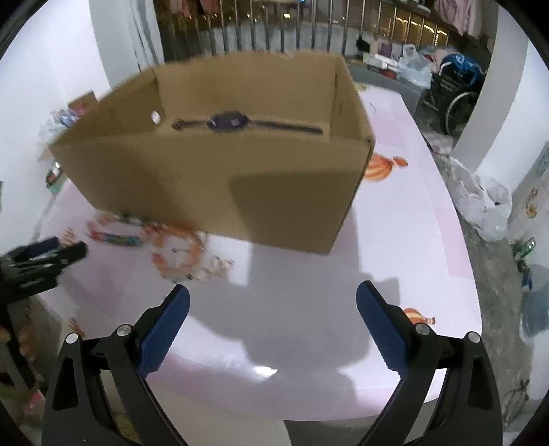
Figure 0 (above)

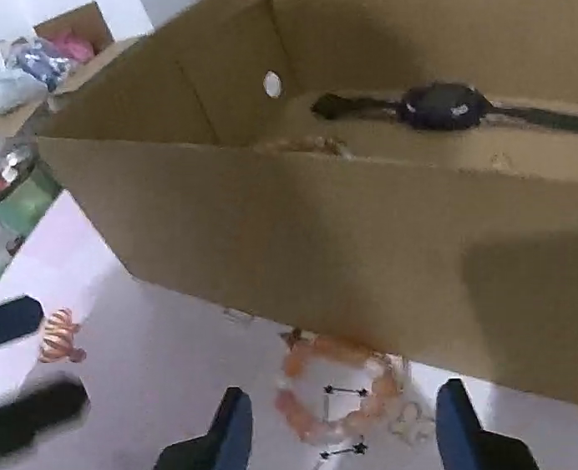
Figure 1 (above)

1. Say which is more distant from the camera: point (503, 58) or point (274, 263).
Between point (503, 58) and point (274, 263), the greater distance from the camera belongs to point (503, 58).
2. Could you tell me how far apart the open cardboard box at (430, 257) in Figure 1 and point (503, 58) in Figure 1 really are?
The 3D distance between the open cardboard box at (430, 257) in Figure 1 and point (503, 58) in Figure 1 comes to 22.5 cm.
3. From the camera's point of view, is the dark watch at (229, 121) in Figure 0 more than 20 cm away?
yes
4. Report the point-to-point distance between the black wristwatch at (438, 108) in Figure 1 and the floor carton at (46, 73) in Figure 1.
As the crow flies, the black wristwatch at (438, 108) in Figure 1 to the floor carton at (46, 73) in Figure 1 is 123.1 cm.
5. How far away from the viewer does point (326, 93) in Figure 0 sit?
From where the picture was taken, point (326, 93) in Figure 0 is about 25.4 cm away.
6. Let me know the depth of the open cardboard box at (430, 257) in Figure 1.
The depth of the open cardboard box at (430, 257) in Figure 1 is 14.7 cm.
